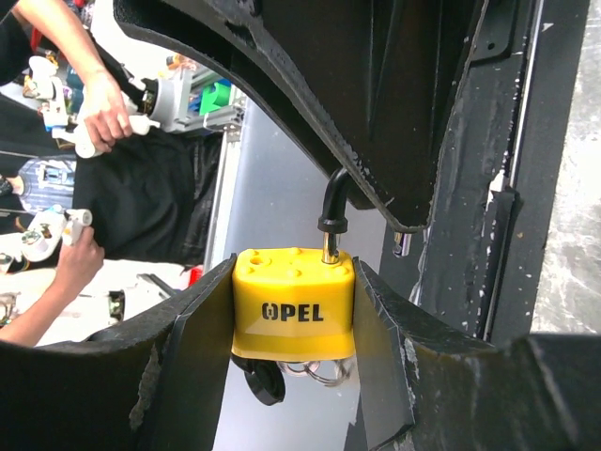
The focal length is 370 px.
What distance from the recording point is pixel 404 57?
10.4cm

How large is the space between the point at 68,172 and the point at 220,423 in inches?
24.16

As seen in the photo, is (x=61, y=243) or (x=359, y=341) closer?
(x=359, y=341)

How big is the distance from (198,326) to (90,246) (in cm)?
84.2

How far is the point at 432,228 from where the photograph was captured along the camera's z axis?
36.7cm

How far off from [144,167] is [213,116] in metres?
0.238

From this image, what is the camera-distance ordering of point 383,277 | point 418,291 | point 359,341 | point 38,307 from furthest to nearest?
point 38,307 → point 383,277 → point 418,291 → point 359,341

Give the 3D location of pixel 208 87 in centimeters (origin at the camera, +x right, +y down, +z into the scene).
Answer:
(-23.4, -32.2, 87.4)

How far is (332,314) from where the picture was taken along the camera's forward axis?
0.129 m

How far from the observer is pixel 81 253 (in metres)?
0.787

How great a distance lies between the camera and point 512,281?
1.016 ft

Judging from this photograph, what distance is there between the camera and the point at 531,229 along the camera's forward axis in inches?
11.94

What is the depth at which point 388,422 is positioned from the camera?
0.073 m

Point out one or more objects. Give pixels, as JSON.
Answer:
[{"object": "black-headed key", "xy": [266, 381]}]

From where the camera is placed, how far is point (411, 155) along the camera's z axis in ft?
0.369

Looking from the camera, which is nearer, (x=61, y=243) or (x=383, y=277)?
(x=383, y=277)

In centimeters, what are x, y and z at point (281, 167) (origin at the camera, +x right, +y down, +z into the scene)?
(-4.2, -8.9, 59.0)

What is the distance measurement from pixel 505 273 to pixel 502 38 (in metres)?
0.211
